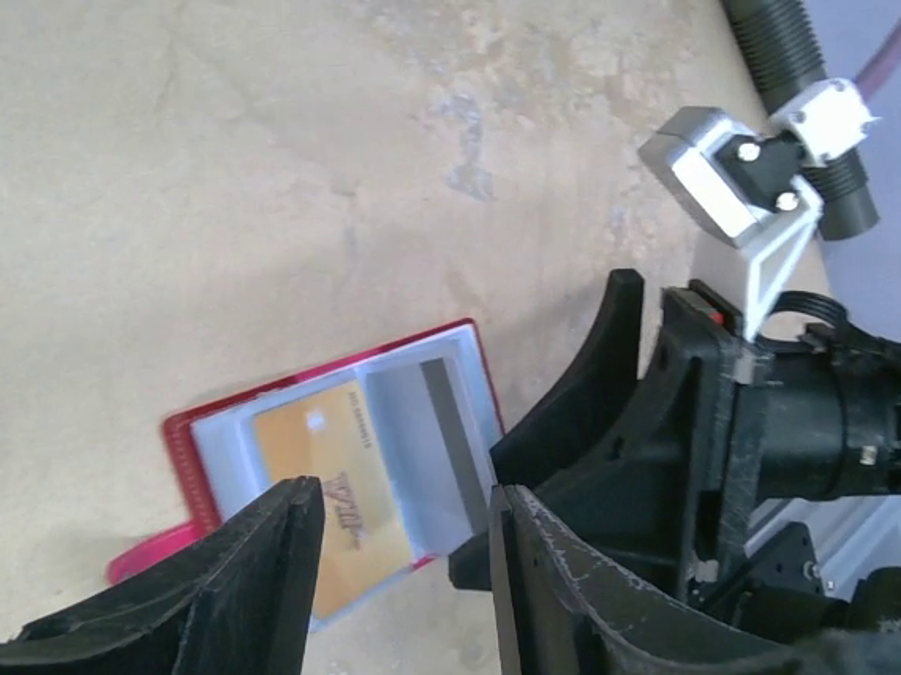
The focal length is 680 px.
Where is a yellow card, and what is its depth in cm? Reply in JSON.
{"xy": [315, 433], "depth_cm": 27.8}
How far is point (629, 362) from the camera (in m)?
0.276
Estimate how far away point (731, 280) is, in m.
0.216
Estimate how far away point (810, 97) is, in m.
0.193
